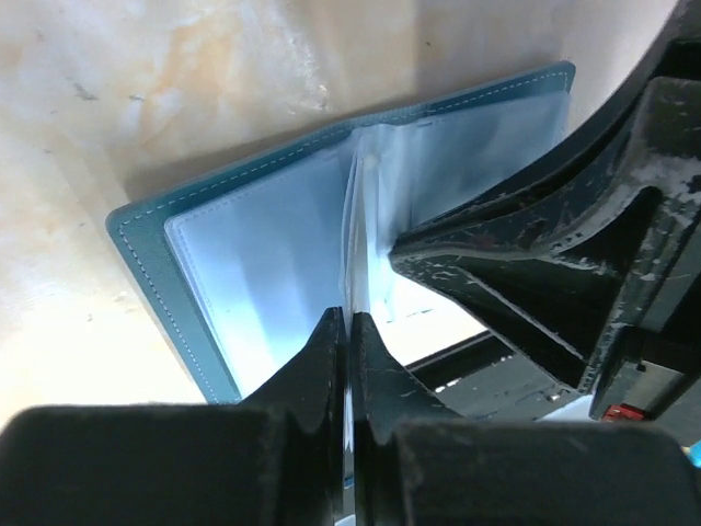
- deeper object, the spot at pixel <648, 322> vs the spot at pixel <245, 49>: The spot at pixel <245, 49>
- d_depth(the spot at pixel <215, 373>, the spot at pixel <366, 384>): 9.6 cm
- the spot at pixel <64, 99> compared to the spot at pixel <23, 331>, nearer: The spot at pixel <64, 99>
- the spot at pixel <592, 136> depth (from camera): 11.3 cm
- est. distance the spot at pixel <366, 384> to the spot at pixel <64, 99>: 9.7 cm
